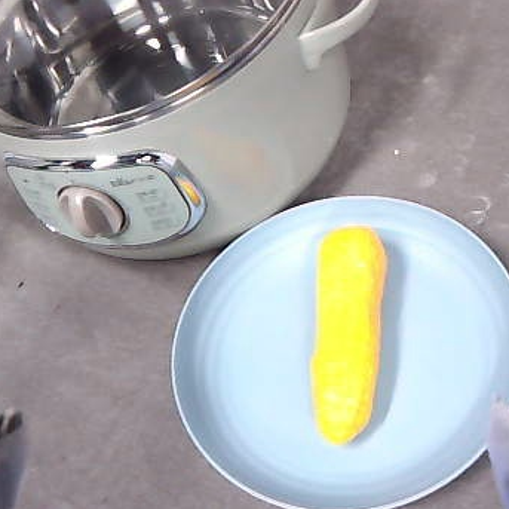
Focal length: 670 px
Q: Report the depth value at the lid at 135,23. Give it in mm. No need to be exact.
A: Roughly 521 mm
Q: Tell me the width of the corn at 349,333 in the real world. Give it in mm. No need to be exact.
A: Roughly 36 mm
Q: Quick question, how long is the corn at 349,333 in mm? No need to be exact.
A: Roughly 130 mm
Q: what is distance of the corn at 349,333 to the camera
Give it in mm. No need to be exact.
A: Roughly 367 mm
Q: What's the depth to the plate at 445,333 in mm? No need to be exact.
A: Roughly 386 mm
